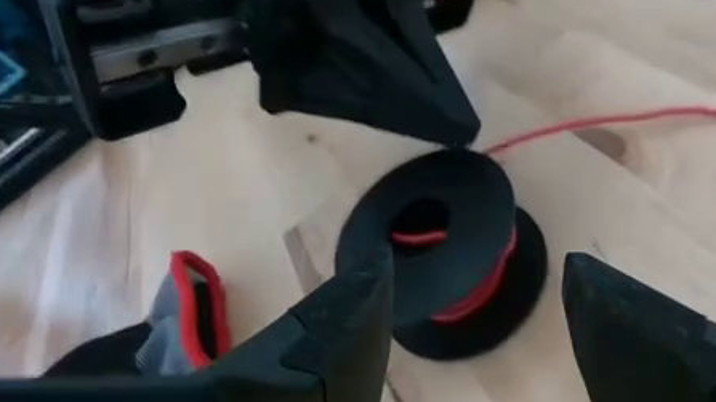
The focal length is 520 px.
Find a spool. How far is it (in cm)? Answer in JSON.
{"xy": [436, 209], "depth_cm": 17.6}
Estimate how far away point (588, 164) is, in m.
0.197
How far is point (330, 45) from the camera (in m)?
0.178
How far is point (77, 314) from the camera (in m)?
0.308
